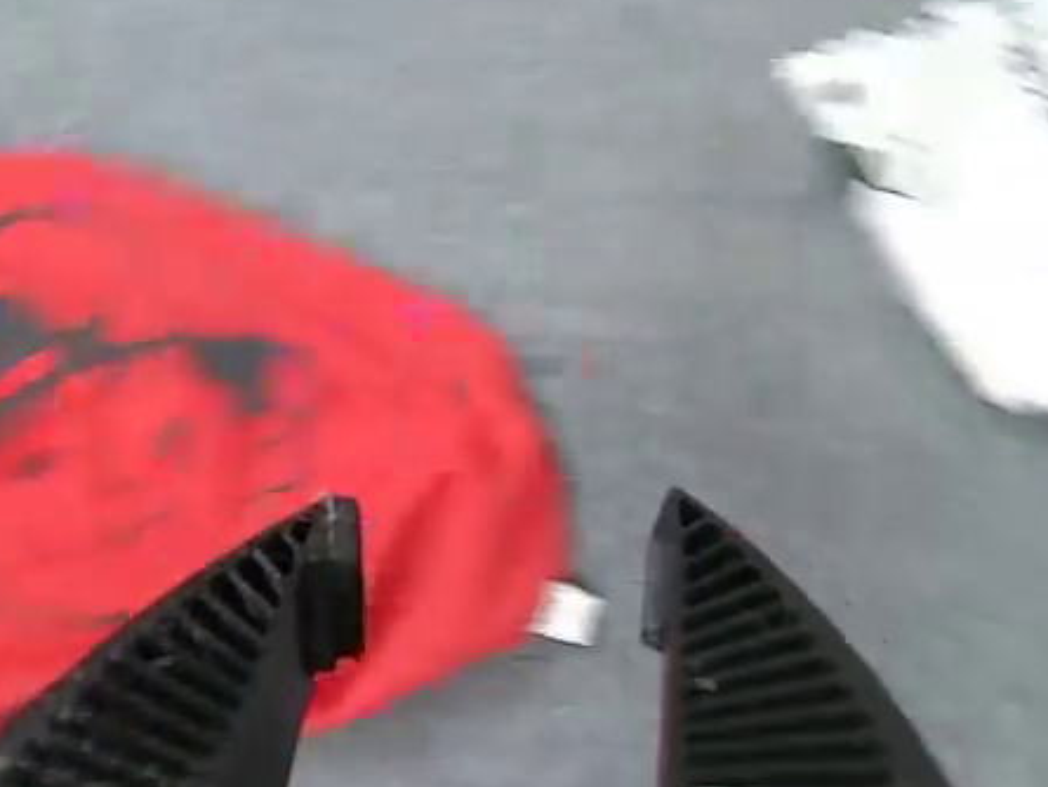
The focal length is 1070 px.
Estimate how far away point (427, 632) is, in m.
0.313
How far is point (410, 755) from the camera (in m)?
0.320
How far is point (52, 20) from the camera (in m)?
0.404
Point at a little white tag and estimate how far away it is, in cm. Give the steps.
Pixel: (568, 609)
Edges: (559, 641), (578, 585)
Size in the image = √((578 - 559)² + (641 - 585)²) = 59 px
True size ≈ 1.8 cm
Depth = focal length × true size / size in the image = 1070 × 1.8 / 59 = 32.6 cm
